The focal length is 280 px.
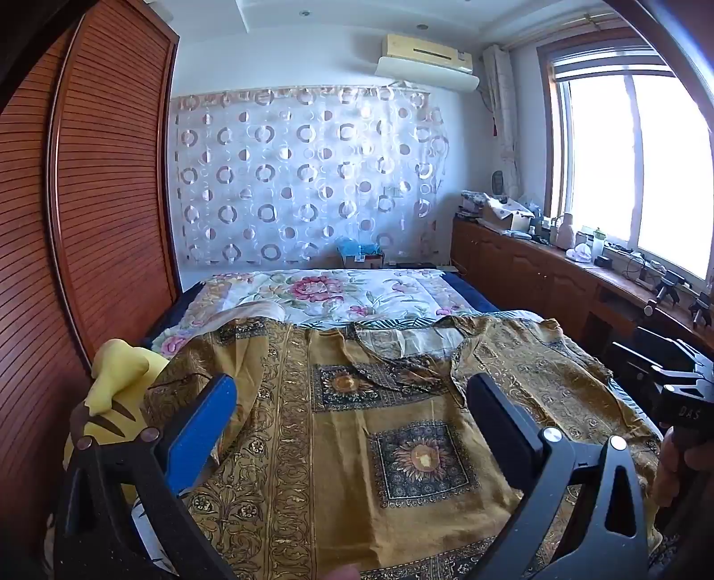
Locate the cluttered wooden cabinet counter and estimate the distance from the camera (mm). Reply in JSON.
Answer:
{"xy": [549, 263], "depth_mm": 1249}

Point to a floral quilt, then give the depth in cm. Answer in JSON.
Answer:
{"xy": [330, 295], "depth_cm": 124.4}

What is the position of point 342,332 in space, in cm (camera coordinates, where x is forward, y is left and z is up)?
(44.2, 1.2, -5.0)

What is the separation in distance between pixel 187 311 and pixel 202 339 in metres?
0.78

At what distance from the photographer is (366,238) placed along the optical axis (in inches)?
85.04

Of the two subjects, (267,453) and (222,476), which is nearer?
(222,476)

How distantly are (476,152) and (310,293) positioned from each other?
1.98 m

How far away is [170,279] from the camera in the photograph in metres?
1.11

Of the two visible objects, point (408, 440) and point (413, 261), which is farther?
point (413, 261)

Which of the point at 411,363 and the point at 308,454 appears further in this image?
the point at 411,363

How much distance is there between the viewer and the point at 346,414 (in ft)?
0.95

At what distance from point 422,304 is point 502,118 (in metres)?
1.84

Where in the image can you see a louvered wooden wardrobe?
[103, 188]

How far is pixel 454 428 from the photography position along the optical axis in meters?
0.26

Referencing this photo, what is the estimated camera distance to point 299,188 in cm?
192.8

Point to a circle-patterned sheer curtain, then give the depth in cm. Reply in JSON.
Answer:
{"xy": [308, 179], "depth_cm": 191.0}

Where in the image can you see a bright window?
(634,165)

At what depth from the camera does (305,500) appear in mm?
189

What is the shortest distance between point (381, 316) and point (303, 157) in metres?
1.45

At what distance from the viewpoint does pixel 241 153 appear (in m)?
1.74

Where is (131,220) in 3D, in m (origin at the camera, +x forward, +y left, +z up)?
(0.760, 0.820, 0.304)

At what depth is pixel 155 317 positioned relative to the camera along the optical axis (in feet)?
3.11
